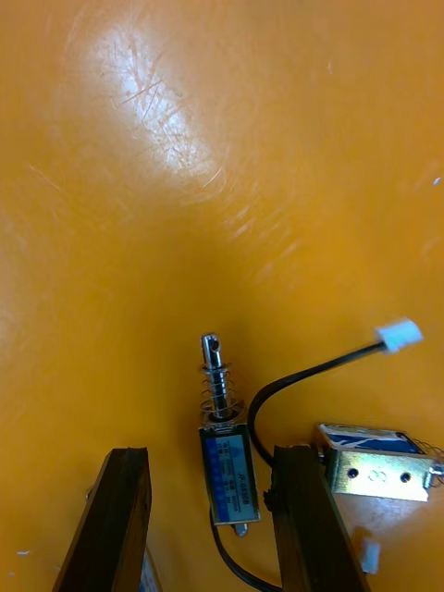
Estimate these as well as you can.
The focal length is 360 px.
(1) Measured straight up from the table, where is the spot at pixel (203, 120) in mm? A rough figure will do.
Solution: ~0 millimeters
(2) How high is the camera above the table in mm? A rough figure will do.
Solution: ~106 millimeters
